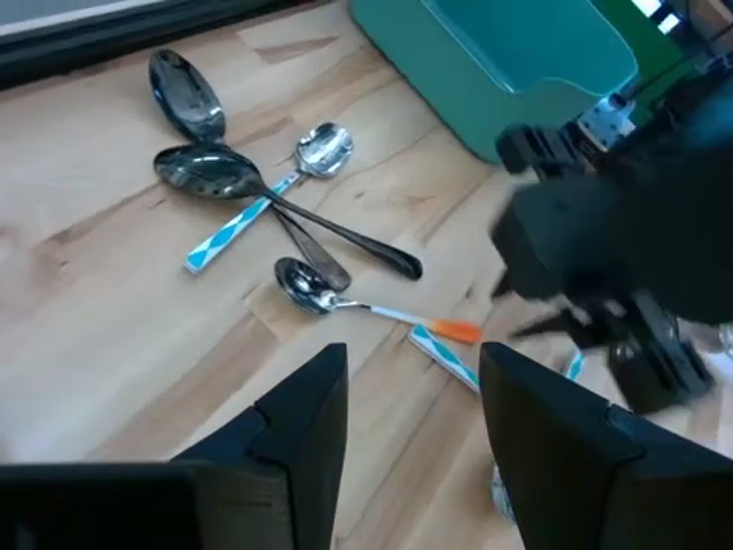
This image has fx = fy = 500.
(1) Tell me the sideways offset of the blue-handled spoon at (231, 231) relative to the end effector. Measure in cm. Round it. Don't use digits.
Solution: Left ten centimetres.
(2) tcp to the blue-handled spoon at (231, 231) along the approach axis, how far
Measure in cm. Round it. Don't use digits.
Solution: Twenty centimetres.
